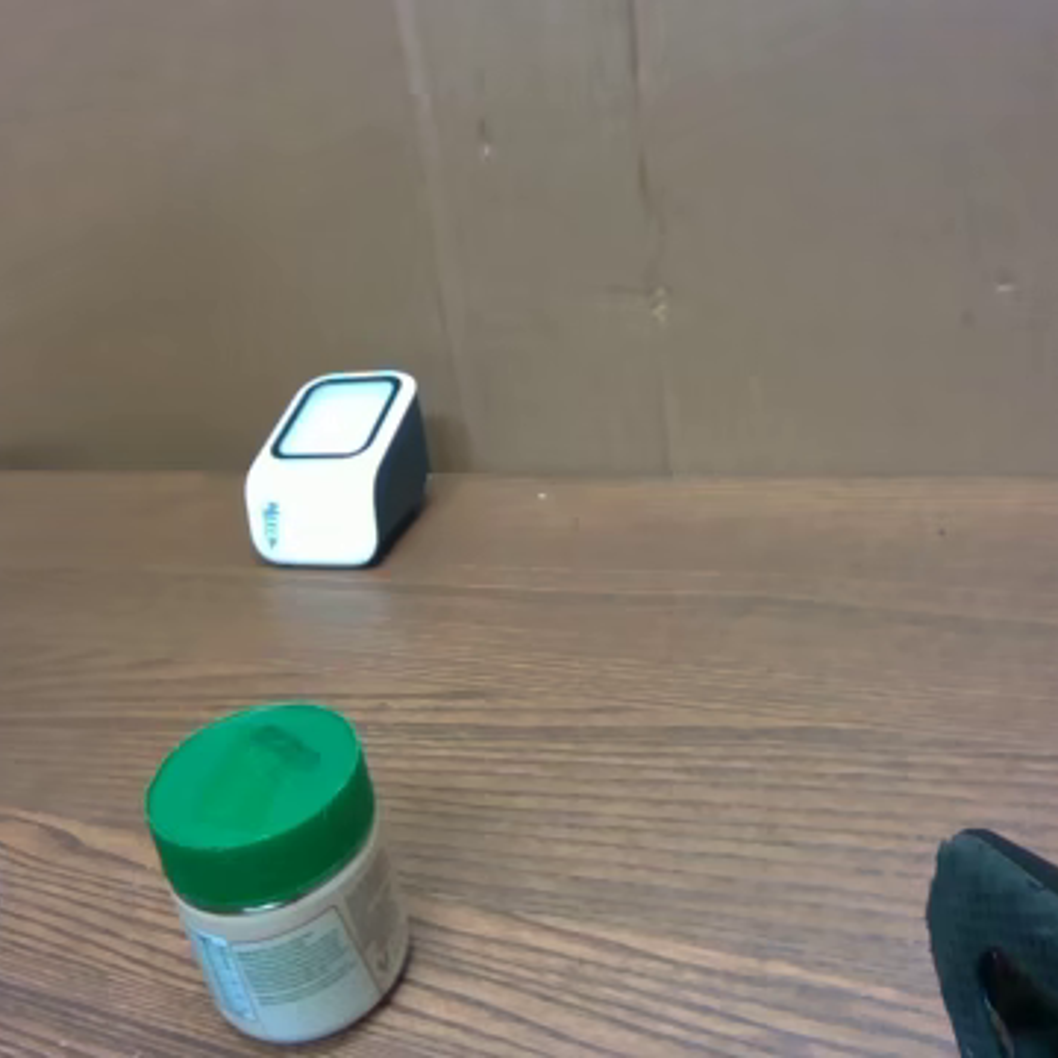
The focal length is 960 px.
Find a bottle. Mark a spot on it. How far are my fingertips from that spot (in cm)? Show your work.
Where the fingertips would meet: pixel (474, 875), depth ≈ 9.5 cm
Bottle: pixel (260, 797), depth ≈ 27.3 cm
Ahead = object depth − fingertip depth = 27.3 − 9.5 = 17.8 cm
Right of the fingertips ≈ -6.2 cm
Down from the fingertips ≈ 4.4 cm
Total distance = √(ahead² + right² + down²) = √(17.8² + (-6.2)² + 4.4²) = 19.4 cm
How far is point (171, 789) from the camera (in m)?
0.283
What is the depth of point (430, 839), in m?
0.366
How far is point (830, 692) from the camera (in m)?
0.408
